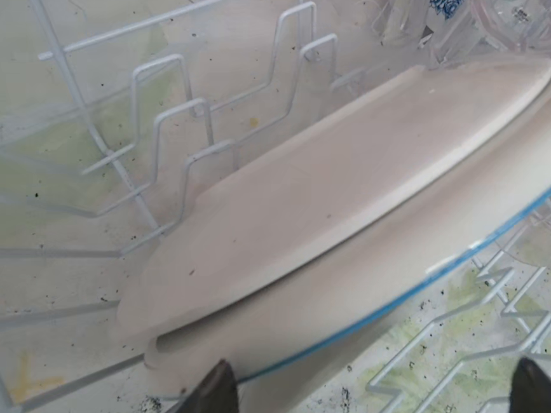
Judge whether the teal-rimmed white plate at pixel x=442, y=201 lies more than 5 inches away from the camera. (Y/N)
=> N
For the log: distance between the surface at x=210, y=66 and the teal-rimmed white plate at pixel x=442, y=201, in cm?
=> About 25.9 centimeters
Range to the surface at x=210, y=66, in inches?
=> About 12.5 inches
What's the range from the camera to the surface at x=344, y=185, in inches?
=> About 4.3 inches
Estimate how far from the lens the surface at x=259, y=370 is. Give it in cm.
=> About 10.5 centimeters
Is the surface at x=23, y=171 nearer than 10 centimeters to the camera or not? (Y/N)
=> N
